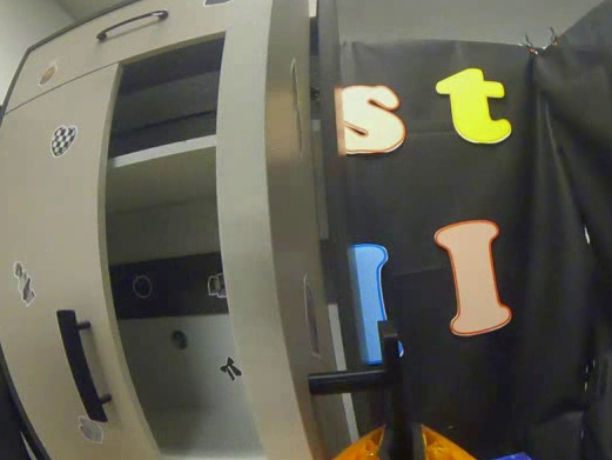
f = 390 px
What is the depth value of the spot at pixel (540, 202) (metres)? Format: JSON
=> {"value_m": 0.861}
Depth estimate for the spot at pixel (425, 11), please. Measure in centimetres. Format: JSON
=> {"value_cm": 101.4}
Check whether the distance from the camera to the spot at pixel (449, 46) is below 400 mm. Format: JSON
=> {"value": false}
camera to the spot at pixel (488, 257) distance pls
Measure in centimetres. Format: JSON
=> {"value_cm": 84.4}
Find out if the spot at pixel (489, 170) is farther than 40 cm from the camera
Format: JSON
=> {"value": true}
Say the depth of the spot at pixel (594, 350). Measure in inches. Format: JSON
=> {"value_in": 28.3}
